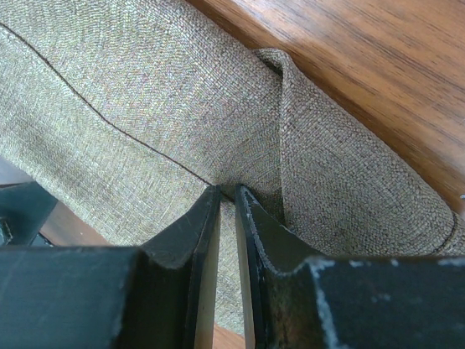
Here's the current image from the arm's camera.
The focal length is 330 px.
Looking at this frame, should the TCP go left to align with the cloth at [94, 78]?
Options: No | Yes
Answer:
Yes
Quick check: fingertips to the cloth at [94, 78], along the approach axis, how far?
Options: 0.4 centimetres | 3.4 centimetres | 0.8 centimetres | 1.7 centimetres
Answer:
3.4 centimetres
